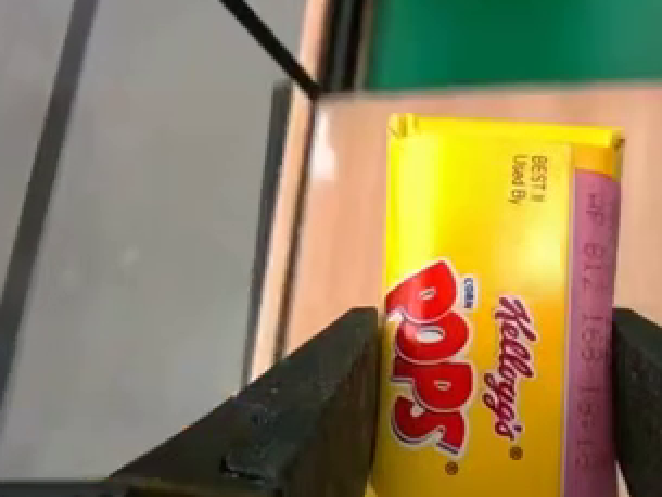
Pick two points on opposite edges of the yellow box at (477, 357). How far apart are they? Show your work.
Physical span ~ 3.2 cm
Edges: (383, 356), (611, 359)
Span in pixels = sqrt((611 - 383)**2 + (359 - 356)**2) = 228 px
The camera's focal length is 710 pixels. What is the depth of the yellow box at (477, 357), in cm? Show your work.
Depth = focal length * physical span / span in pixels = 710 * 3.2 / 228 = 10.0 cm
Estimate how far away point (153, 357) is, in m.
1.349
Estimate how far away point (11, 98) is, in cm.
165.9
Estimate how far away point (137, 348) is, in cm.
136.6
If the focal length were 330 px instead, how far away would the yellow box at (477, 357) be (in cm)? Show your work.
Depth = focal length * physical span / span in pixels = 330 * 3.2 / 228 = 4.6 cm
